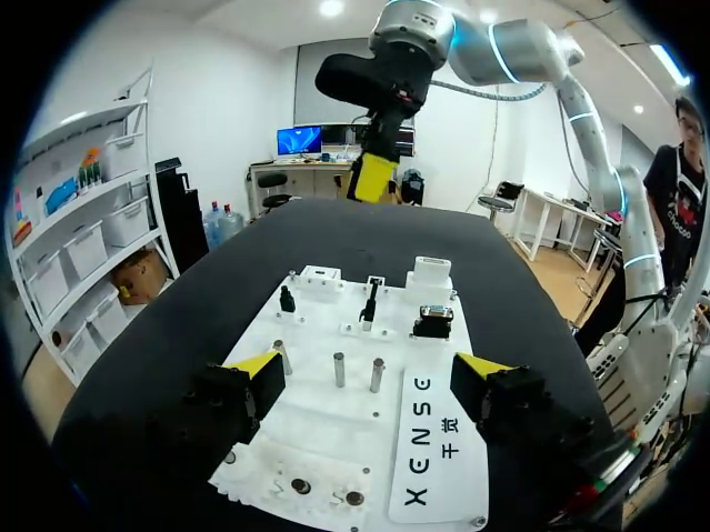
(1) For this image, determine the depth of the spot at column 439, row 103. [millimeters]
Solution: 2254
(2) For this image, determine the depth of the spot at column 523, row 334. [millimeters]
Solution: 242
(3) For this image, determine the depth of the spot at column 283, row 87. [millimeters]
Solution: 2537
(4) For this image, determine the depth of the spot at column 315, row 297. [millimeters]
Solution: 304
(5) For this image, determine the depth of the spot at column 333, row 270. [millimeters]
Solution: 325
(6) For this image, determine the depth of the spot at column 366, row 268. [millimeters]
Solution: 388
